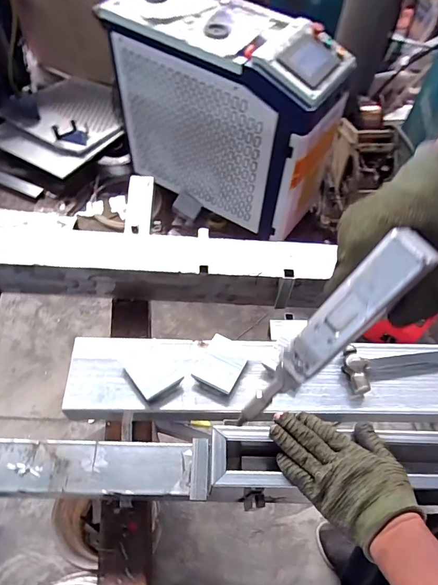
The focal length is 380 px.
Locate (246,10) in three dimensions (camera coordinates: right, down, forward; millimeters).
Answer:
(99, -952, 1551)

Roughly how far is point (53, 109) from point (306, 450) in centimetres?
227.8

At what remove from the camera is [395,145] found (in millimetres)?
1750

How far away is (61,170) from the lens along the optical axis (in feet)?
6.334

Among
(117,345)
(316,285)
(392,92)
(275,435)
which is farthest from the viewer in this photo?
(392,92)

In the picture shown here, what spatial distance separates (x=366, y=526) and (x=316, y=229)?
1652 millimetres

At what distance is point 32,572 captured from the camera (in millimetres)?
993

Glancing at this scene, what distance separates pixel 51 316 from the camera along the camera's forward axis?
61.19 inches

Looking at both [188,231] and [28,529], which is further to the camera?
[188,231]

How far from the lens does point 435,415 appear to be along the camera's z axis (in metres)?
0.655

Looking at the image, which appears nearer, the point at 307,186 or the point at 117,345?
the point at 117,345

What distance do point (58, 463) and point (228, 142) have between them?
52.56 inches

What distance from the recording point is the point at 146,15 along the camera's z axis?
144.3 cm

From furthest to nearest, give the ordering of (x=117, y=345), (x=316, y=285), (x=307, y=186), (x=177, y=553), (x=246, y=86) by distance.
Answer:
(x=307, y=186), (x=246, y=86), (x=177, y=553), (x=316, y=285), (x=117, y=345)

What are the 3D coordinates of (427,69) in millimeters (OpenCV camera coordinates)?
(1111, -1137, 2280)

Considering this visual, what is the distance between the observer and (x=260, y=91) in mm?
1380

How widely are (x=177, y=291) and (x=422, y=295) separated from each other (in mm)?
580

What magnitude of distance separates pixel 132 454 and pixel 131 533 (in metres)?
0.143

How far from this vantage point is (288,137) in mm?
1425

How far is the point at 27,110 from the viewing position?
2.117m

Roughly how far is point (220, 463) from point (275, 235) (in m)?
1.466

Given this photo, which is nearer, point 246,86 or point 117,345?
point 117,345

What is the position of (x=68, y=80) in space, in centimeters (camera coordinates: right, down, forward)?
(-81.1, -109.3, 231.2)
